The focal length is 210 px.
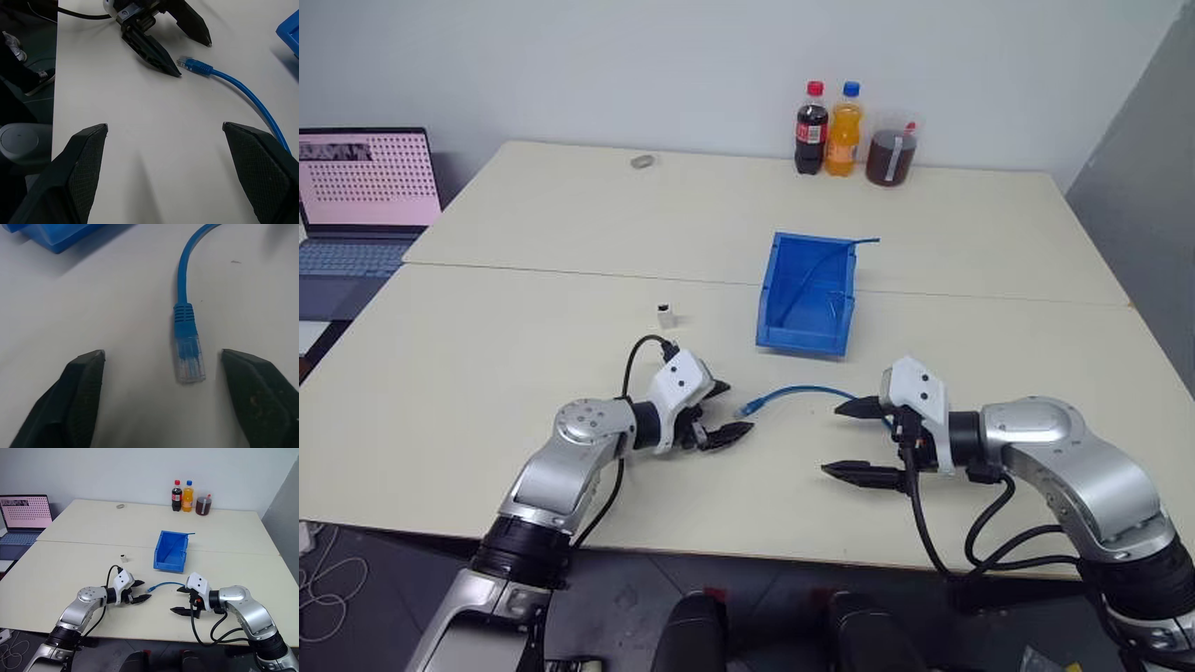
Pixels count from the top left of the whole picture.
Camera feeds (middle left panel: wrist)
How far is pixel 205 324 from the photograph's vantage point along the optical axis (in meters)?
0.112

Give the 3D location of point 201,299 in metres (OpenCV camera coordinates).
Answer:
(0.030, -0.021, 0.121)

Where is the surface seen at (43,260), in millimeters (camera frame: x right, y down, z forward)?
(-72, -51, 141)

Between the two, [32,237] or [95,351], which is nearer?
[95,351]

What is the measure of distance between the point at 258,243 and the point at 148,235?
79mm

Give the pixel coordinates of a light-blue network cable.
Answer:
[181,278]

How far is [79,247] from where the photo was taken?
149mm

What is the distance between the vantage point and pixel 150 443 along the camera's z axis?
0.084 metres

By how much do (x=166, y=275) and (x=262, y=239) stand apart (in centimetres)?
8.1

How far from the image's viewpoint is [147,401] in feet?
0.303

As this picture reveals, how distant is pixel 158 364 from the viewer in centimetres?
10.1

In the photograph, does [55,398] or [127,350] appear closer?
[55,398]

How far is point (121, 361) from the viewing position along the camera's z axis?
4.01 inches

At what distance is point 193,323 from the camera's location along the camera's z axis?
0.102 m

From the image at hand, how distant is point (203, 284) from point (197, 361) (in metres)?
0.054

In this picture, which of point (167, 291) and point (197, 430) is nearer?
point (197, 430)

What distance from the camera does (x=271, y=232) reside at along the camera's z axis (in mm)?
158

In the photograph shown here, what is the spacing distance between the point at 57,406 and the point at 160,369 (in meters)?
0.050
